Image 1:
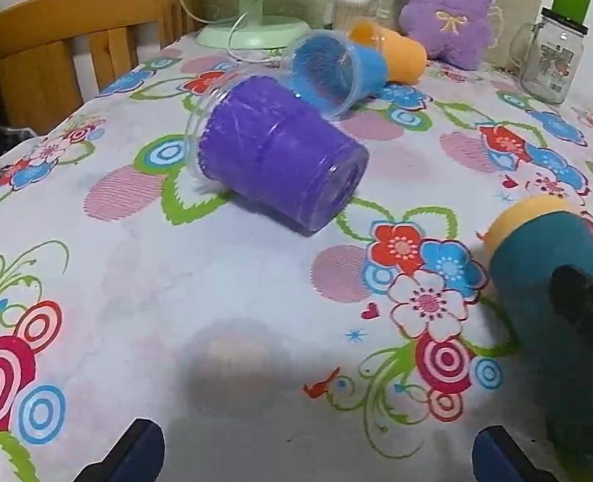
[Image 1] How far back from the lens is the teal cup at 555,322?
Approx. 12.0 centimeters
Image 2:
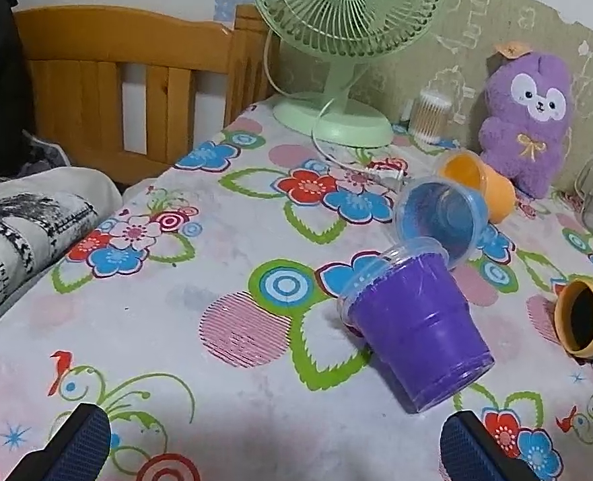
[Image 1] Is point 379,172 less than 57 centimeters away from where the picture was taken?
Yes
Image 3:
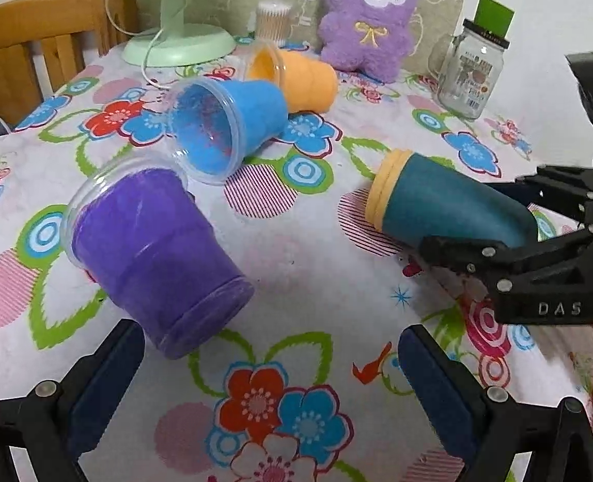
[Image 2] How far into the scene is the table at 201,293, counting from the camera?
Approx. 27.0 centimeters
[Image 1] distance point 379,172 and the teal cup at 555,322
Approx. 16.7 centimeters
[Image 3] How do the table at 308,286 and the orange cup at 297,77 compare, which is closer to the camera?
The table
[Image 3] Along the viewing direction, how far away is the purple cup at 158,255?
Approx. 11.4 centimeters
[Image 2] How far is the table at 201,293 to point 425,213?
Approx. 20.9 centimeters
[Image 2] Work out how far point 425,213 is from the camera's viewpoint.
Approx. 36.0 centimeters
